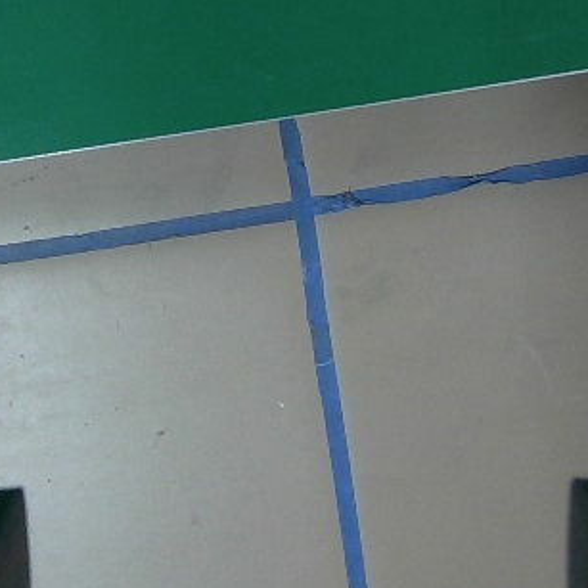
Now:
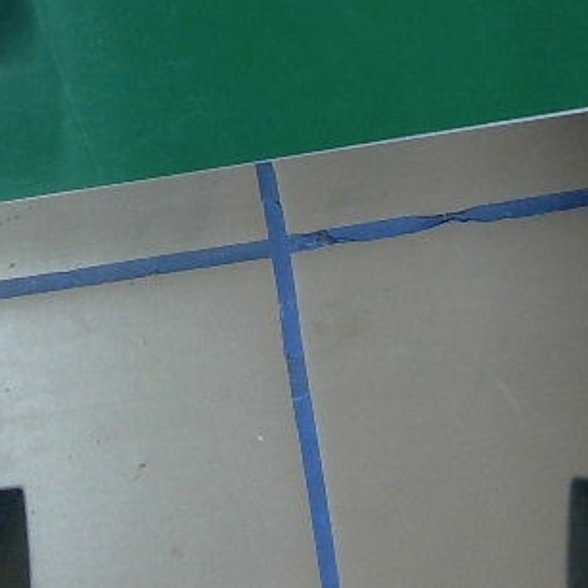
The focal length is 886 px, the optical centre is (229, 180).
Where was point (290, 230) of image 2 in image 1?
[314, 192]
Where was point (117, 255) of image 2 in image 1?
[135, 218]
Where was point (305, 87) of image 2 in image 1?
[335, 39]
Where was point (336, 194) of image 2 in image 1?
[362, 154]
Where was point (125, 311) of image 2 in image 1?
[143, 275]
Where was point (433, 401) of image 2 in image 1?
[460, 368]
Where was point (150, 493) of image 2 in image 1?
[169, 461]
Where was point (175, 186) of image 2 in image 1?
[195, 146]
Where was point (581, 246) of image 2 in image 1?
out of view
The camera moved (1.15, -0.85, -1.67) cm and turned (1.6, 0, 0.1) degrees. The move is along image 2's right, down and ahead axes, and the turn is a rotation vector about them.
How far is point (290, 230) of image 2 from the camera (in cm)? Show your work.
In image 1: (314, 192)
Lens distortion: small
Without the rotation = (314, 192) rotated by (-1.6, 0, -0.1) degrees = (314, 217)
Disparity in x = 314 − 290 = 24 px
Pixels from centre = 314 − 229 = 85 px
Depth = (focal length × move right − pixels from centre × move ahead) / disparity = (886 × 1.15 − 85 × (-1.67)) / 24 = (1018.9 − (-141.95)) / 24 = 1160.85 / 24 = 48.4 cm
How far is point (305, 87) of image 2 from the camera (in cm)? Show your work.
In image 1: (335, 39)
Lens distortion: small
Without the rotation = (335, 39) rotated by (-1.6, 0, -0.1) degrees = (334, 64)
Disparity in x = 334 − 305 = 29 px
Pixels from centre = 334 − 229 = 105 px
Depth = (focal length × move right − pixels from centre × move ahead) / disparity = (886 × 1.15 − 105 × (-1.67)) / 29 = (1018.9 − (-175.35)) / 29 = 1194.25 / 29 = 41.2 cm
